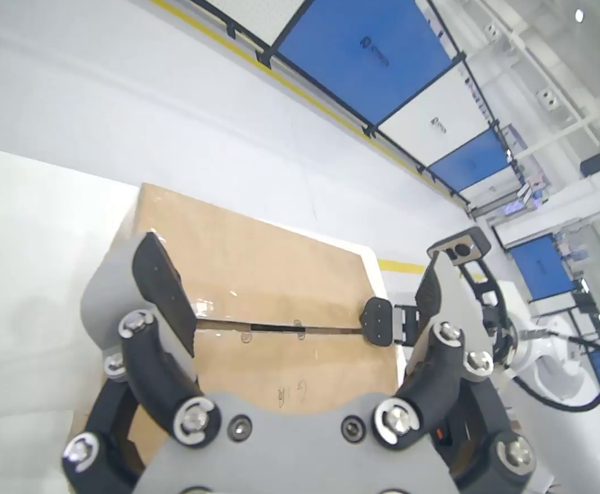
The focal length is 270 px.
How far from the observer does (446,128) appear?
10.620 ft

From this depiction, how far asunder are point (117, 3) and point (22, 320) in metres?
1.84

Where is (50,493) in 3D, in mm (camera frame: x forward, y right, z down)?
(219, -226, 223)

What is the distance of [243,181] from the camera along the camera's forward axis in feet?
4.61

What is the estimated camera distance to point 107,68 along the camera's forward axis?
1106mm

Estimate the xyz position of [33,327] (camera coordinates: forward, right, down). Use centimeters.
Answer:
(25.7, -27.0, 8.2)

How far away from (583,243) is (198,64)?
938.8 centimetres

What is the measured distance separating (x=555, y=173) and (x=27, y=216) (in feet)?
30.48

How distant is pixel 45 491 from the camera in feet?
0.71

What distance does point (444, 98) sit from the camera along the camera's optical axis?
109.98 inches

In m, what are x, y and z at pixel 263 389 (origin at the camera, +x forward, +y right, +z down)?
(0.227, -0.031, 0.121)

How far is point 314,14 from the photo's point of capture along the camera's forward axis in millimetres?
1858

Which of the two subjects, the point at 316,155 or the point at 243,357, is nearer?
the point at 243,357

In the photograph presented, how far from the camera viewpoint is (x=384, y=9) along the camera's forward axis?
1.90m

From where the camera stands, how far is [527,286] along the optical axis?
20.405 feet

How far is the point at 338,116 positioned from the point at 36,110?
2.45 m

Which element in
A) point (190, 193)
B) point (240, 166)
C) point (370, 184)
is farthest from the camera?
point (370, 184)

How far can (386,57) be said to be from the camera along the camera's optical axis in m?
2.28

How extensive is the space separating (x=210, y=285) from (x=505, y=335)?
12.45 inches

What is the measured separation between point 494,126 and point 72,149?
4.29 meters

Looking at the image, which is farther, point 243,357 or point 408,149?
point 408,149

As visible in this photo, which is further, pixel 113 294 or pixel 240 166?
pixel 240 166

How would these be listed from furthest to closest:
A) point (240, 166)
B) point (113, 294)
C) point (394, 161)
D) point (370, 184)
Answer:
point (394, 161)
point (370, 184)
point (240, 166)
point (113, 294)
